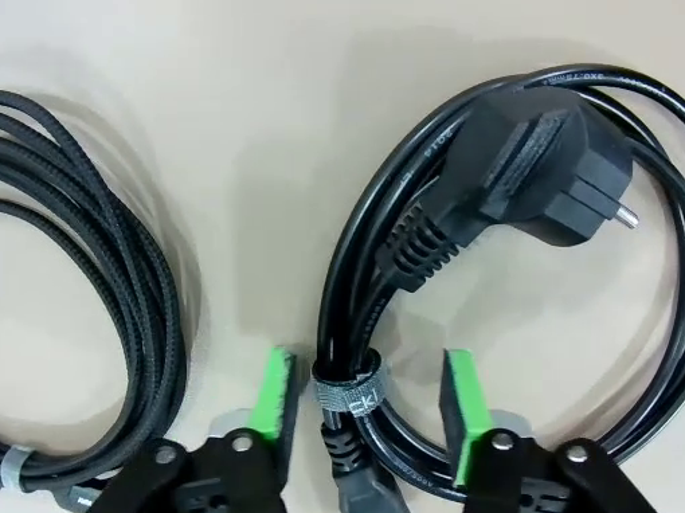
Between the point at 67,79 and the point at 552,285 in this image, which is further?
the point at 552,285

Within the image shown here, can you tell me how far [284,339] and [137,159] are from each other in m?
0.072

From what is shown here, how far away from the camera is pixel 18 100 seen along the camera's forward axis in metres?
0.110

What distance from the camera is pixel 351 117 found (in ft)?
0.434

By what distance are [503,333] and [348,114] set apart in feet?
0.283

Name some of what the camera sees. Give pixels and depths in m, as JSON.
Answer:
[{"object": "round plug", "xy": [511, 196], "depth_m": 0.105}, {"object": "braided black coil", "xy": [141, 280], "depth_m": 0.131}]

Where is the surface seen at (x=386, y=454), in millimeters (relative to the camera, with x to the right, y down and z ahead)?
(14, 64, 149)

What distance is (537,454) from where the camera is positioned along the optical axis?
3.83 inches

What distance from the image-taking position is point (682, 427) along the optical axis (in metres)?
0.174

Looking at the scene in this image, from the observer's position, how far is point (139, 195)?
0.137 meters

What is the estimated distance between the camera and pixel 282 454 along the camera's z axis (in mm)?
107

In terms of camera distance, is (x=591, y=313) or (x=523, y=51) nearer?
(x=523, y=51)

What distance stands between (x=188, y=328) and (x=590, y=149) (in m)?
0.127

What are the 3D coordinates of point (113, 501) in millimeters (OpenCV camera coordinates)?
(-45, 48, 80)

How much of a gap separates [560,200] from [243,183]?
0.086 m

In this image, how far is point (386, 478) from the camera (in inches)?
6.07

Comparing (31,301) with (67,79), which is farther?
(31,301)

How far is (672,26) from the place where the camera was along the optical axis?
0.123 meters
